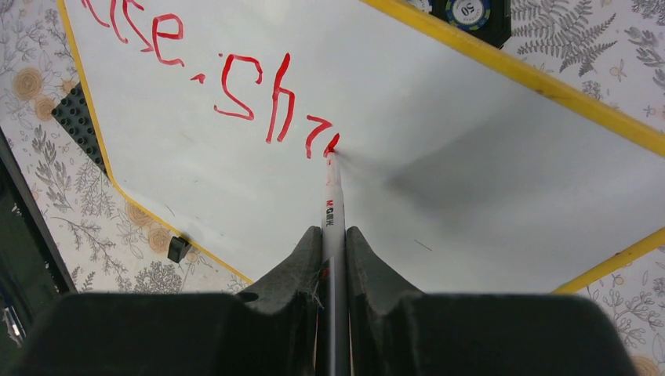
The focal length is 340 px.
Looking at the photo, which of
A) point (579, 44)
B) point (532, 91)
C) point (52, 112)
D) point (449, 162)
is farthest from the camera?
point (52, 112)

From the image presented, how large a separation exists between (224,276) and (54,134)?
26.8cm

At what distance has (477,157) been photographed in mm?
152

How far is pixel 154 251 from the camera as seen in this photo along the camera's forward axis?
37.4 centimetres

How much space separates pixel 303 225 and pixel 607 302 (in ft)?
1.00

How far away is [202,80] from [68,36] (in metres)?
0.12

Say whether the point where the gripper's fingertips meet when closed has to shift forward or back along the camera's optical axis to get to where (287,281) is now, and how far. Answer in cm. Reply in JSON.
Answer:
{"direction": "back", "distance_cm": 6.4}

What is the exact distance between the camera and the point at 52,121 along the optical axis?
1.305 feet

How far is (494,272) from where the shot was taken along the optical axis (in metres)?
0.19

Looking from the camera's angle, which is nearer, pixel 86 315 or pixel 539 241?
pixel 86 315

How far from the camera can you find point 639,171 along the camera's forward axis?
0.412ft

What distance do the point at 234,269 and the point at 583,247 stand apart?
285 millimetres

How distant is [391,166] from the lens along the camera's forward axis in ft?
0.57

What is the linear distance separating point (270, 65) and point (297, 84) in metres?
0.02

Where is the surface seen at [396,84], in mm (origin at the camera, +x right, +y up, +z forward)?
(27, 47, 149)

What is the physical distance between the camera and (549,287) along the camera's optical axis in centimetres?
17.4

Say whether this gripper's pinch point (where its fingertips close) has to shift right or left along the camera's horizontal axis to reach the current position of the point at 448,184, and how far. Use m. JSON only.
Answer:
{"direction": "right", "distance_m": 0.056}

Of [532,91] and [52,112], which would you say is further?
[52,112]

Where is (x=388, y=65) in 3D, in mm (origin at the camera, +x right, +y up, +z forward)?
(23, 55, 146)

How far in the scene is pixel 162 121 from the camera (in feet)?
0.79

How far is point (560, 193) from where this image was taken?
5.67 inches

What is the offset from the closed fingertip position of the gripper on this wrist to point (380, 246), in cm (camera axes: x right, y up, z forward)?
(2.9, -1.6, 6.5)

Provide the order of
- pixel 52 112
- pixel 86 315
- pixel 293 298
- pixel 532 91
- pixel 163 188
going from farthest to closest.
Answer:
pixel 52 112 > pixel 163 188 > pixel 532 91 > pixel 293 298 > pixel 86 315

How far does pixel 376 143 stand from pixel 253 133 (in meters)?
0.08

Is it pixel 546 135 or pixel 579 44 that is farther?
pixel 579 44

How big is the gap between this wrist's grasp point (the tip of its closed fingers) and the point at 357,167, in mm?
49

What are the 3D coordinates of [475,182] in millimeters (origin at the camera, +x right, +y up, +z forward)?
(66, 5, 159)
